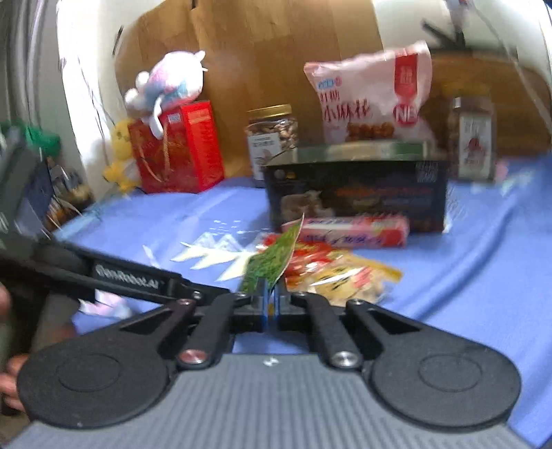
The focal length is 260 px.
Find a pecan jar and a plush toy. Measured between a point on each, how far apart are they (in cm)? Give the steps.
Pecan jar: at (271, 131), depth ≈ 44.5 cm
Plush toy: at (173, 83), depth ≈ 43.2 cm
Offset in the image plane ≈ 22.5 cm
Depth offset = 44.5 − 43.2 = 1.3 cm
Total distance = √(offset in the image plane² + depth offset²) = √(22.5² + 1.3²) = 22.5 cm
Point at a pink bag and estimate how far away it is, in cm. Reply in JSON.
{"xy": [374, 95], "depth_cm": 35.5}
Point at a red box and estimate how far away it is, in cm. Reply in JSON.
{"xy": [185, 161], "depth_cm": 51.2}
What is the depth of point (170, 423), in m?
0.035
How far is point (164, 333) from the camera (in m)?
0.065
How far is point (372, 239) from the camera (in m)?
0.235
